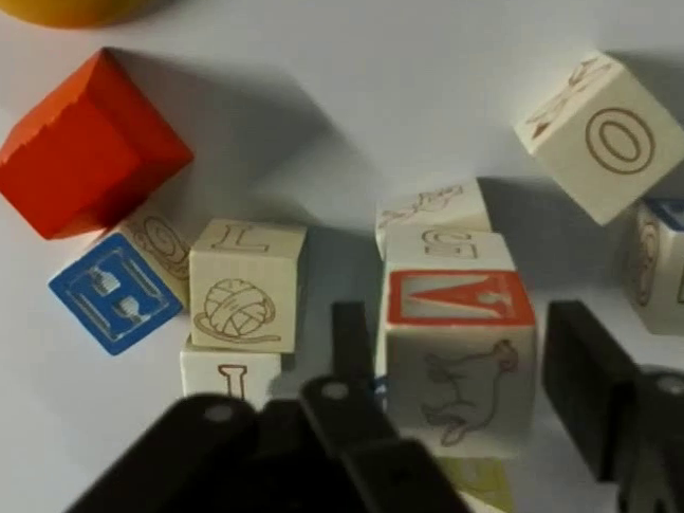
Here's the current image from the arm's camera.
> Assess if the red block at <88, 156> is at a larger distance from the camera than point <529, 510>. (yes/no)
no
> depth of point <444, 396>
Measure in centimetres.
16.1 centimetres
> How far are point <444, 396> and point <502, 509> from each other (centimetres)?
10.2 centimetres
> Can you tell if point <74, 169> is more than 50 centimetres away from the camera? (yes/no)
no
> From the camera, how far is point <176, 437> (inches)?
4.4 inches
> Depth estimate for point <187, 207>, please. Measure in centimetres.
24.2 centimetres
